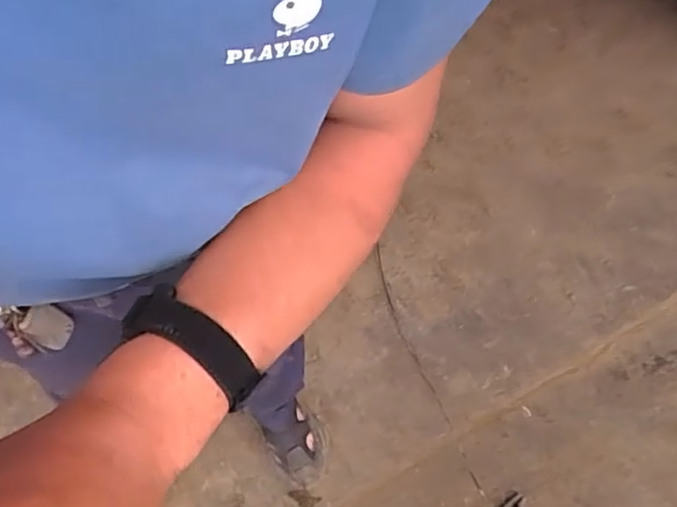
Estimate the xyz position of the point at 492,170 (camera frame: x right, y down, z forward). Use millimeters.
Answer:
(416, -224, 1723)

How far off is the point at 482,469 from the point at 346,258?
3.657 ft

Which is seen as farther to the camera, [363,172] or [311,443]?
[311,443]

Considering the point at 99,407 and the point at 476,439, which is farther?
the point at 476,439

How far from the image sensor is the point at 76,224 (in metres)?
0.316

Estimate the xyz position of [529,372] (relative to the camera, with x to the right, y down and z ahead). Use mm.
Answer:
(448, 279, 1466)

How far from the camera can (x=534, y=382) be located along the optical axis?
1.446 metres

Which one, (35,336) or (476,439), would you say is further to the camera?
(476,439)

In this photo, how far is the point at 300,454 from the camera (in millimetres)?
1295

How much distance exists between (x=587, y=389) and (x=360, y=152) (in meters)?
1.314

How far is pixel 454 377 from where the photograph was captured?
4.661 feet

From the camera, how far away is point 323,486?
4.435 ft

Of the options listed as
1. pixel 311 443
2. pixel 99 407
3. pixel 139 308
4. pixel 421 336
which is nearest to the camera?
pixel 99 407

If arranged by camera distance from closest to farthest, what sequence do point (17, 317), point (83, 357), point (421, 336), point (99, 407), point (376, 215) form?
point (99, 407)
point (376, 215)
point (17, 317)
point (83, 357)
point (421, 336)

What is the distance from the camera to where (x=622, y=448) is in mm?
1391

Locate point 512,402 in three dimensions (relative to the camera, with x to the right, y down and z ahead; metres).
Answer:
(0.404, 0.344, 1.443)

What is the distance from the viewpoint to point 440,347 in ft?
4.765

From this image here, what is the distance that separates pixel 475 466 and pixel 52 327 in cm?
96.9

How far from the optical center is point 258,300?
33.1 centimetres

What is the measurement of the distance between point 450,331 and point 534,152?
587 mm

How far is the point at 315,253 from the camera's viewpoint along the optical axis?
355mm

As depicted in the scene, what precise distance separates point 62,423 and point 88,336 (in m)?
0.450

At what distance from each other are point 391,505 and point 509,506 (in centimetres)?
25.5
